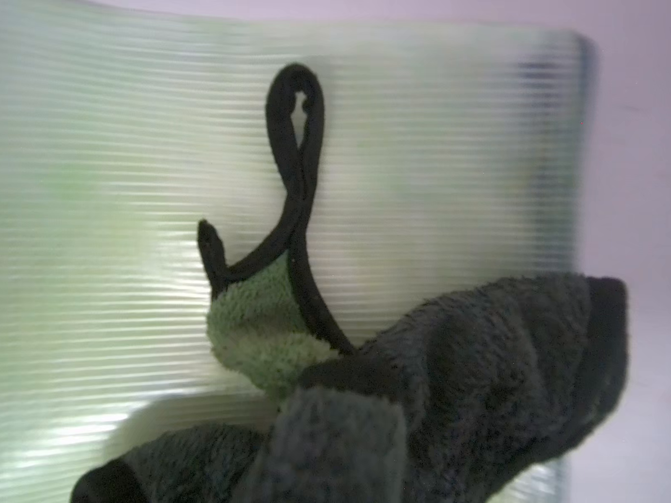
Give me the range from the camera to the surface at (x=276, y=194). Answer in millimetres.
101
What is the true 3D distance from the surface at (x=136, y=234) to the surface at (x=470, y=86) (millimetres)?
131
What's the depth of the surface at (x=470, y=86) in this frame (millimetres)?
107
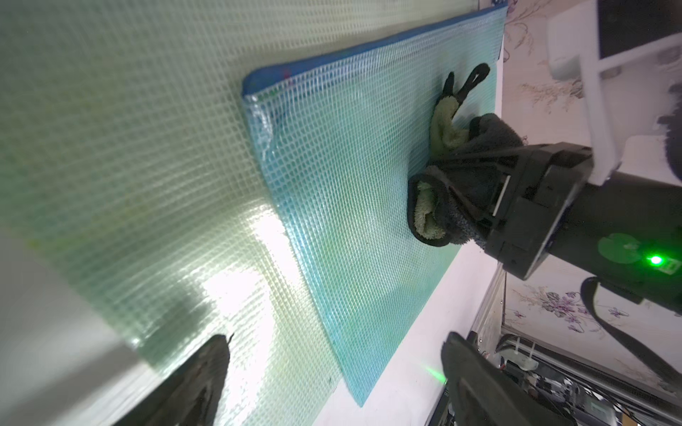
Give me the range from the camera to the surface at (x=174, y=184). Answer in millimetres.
83
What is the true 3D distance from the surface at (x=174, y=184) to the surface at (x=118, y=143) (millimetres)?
18
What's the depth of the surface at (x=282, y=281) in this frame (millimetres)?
121
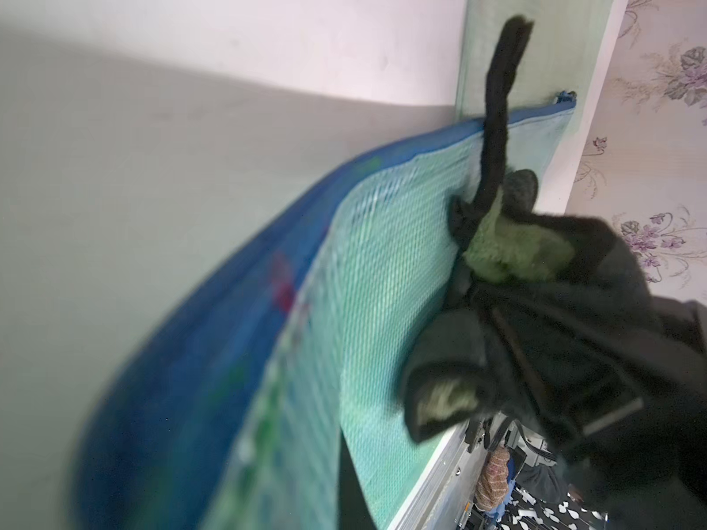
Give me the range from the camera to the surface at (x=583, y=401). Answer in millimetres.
146
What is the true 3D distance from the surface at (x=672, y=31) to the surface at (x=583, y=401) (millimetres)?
616
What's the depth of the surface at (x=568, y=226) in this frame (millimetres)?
158
